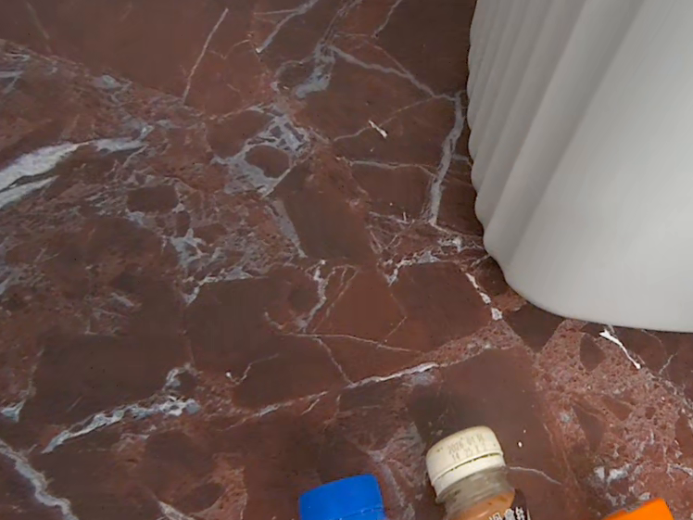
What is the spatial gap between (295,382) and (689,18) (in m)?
0.209

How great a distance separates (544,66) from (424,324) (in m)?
0.135

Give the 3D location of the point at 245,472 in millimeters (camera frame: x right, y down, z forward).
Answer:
(-39, 83, 271)

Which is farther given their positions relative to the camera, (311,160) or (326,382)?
(311,160)

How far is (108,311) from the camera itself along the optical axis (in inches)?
11.61

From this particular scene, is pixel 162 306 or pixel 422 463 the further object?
pixel 162 306

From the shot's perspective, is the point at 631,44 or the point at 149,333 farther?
the point at 149,333

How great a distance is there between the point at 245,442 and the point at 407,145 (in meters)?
0.163

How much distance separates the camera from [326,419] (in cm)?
28.1

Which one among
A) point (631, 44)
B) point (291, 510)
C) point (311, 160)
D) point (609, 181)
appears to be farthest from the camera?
point (311, 160)

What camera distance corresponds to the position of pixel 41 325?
291 millimetres

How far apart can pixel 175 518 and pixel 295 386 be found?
66mm

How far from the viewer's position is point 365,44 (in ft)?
1.201

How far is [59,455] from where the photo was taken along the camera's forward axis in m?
0.270

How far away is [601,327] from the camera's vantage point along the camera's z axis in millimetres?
308

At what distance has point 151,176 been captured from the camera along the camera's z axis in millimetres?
322

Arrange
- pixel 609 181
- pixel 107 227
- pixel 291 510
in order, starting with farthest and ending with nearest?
1. pixel 107 227
2. pixel 291 510
3. pixel 609 181

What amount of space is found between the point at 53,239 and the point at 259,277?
0.278 feet

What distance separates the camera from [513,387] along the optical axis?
292 mm

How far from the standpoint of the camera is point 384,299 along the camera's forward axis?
1.004 feet

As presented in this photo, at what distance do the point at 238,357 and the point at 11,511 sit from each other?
0.308 ft

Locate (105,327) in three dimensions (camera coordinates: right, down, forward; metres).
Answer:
(-0.096, 0.028, 0.292)

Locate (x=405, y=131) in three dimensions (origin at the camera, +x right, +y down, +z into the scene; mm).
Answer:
(35, -64, 346)
